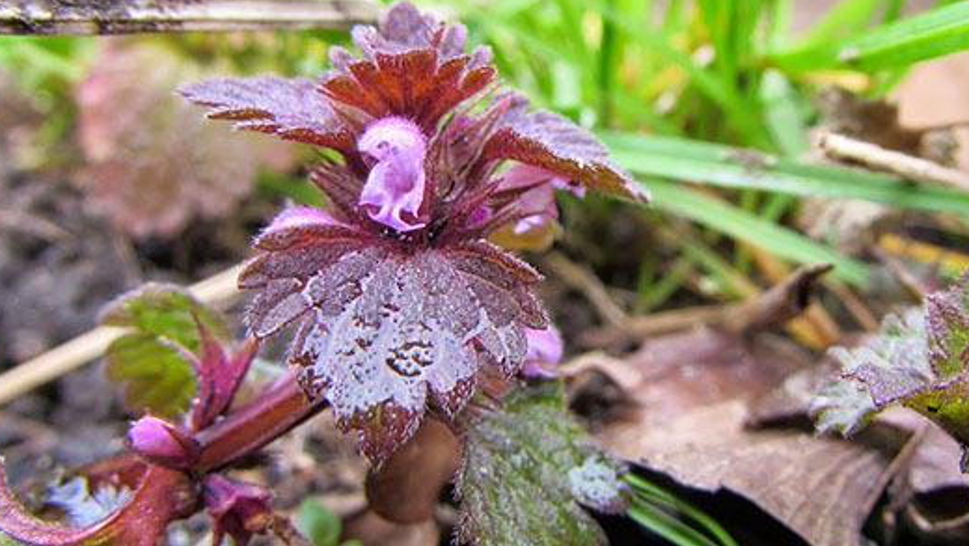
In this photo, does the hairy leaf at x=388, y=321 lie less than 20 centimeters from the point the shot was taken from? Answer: Yes.
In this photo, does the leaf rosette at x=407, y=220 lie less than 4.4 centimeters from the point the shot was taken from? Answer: No.
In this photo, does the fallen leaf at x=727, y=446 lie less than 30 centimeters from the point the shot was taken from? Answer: Yes.
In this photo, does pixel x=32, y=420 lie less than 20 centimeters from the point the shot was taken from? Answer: Yes.
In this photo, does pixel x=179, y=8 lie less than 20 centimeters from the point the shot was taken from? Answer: Yes.
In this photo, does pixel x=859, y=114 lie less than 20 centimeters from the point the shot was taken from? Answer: Yes.
